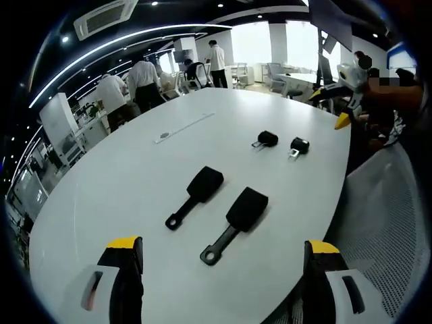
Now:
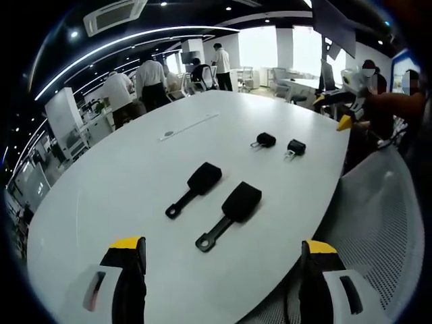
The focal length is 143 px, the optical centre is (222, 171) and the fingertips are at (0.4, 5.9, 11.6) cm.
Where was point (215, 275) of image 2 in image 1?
[223, 288]
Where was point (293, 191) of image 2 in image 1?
[300, 194]
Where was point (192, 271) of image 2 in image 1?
[197, 285]
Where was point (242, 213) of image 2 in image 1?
[248, 222]
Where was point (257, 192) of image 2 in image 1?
[263, 198]
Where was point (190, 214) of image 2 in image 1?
[192, 225]
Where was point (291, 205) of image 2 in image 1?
[299, 209]
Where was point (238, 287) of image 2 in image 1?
[247, 300]
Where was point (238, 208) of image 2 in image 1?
[244, 216]
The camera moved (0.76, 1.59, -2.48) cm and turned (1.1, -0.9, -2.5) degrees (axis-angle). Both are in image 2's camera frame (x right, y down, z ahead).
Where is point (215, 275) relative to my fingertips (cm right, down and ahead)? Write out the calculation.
Same point in image 1: (223, 288)
Lens distortion: too large to triangulate
Depth ≈ 19.2 cm
Right of the camera ≈ -1.1 cm
Down from the camera ≈ 17.2 cm
From the fingertips = (right, down, depth) - fingertips = (-1.1, 17.2, 19.2) - (0.4, 5.9, 11.6) = (-1.5, 11.3, 7.6) cm
Would the fingertips close on that exact spot? no
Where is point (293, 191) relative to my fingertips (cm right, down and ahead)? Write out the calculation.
Same point in image 1: (300, 194)
Lens distortion: significant, but it mostly cancels in the depth
With the camera's turn undone = (300, 194) rotated by (-1.1, 0.9, 2.5) degrees = (302, 201)
Parallax in y = 201 - 191 = 10 px
Pixels from centre = 201 - 171 = 30 px
Depth = (focal length × move down - pixels from centre × move ahead) / parallax = (143 × 1.59 - 30 × (-2.48)) / 10 = (227.37 - (-74.4)) / 10 = 301.77 / 10 = 30.2 cm
Right of the camera ≈ 16.7 cm
Down from the camera ≈ 4.6 cm
From the fingertips = (right, down, depth) - fingertips = (16.7, 4.6, 30.2) - (0.4, 5.9, 11.6) = (16.3, -1.3, 18.6) cm
Would the fingertips close on that exact spot? no
